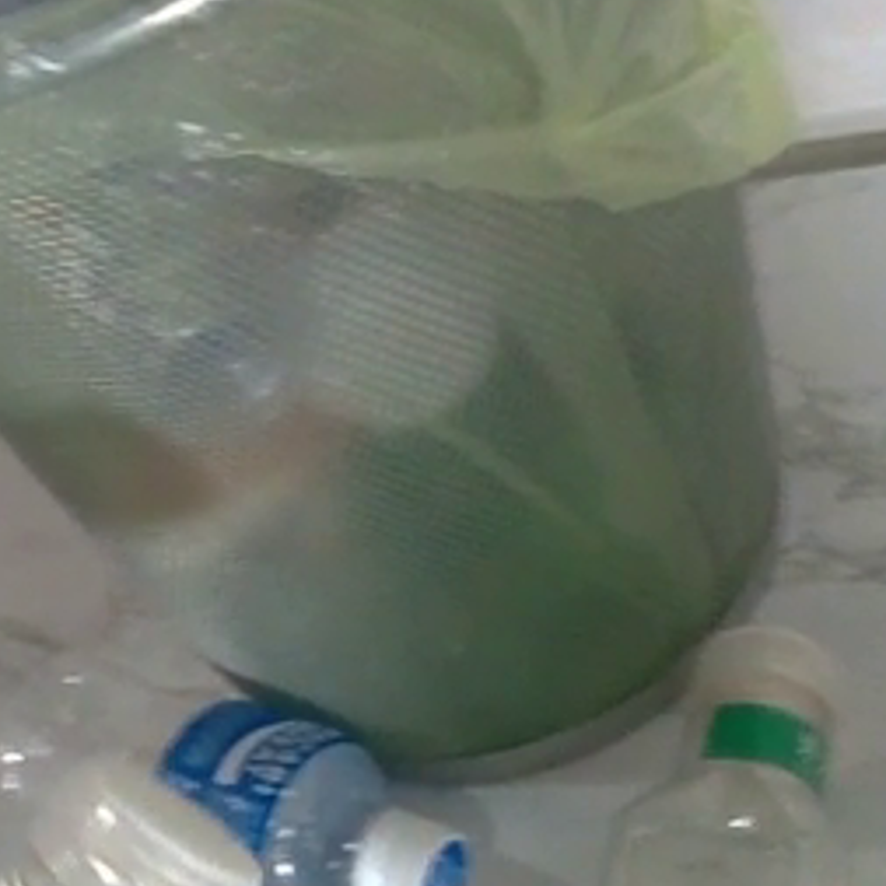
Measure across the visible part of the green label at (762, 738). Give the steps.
Real span ≈ 3.1 cm
Opposite edges: (713, 724), (823, 756)
Span in the image = √((823 - 713)² + (756 - 724)²) = 115 px
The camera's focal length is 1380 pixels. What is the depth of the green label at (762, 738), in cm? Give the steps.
Depth = focal length × real span / span in the image = 1380 × 3.1 / 115 = 37.2 cm
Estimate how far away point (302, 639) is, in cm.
40.0
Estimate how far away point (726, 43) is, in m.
0.286
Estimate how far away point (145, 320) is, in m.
0.296
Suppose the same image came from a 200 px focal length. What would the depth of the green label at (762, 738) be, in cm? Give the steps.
Depth = focal length × real span / span in the image = 200 × 3.1 / 115 = 5.4 cm
